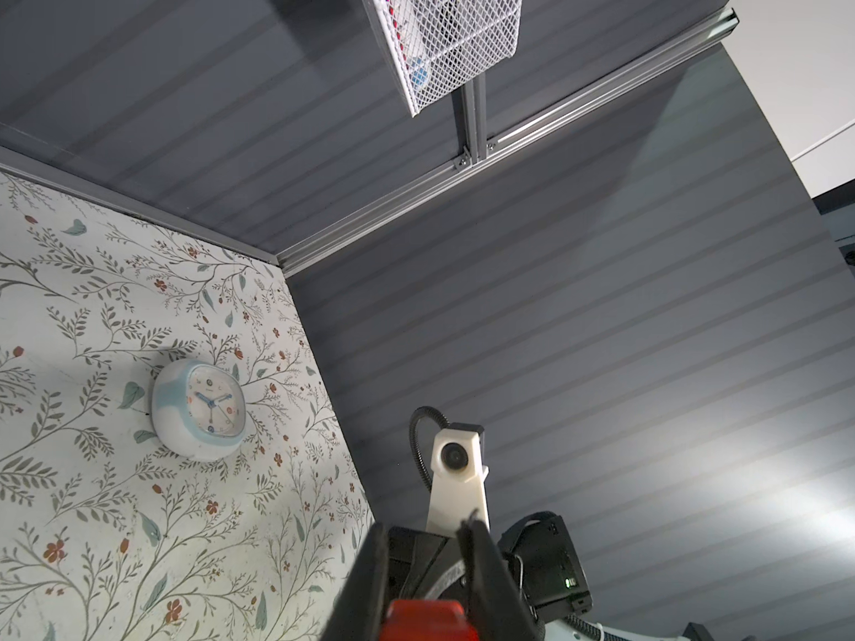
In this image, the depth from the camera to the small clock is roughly 39.5 cm.
